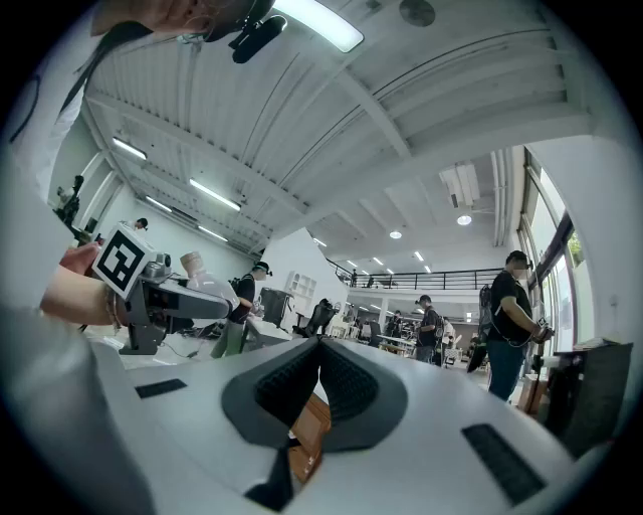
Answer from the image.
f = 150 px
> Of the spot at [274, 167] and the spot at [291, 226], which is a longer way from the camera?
spot at [291, 226]
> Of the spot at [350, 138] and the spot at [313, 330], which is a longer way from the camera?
spot at [313, 330]
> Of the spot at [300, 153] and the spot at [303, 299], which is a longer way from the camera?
spot at [303, 299]
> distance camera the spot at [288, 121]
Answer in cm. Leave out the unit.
131
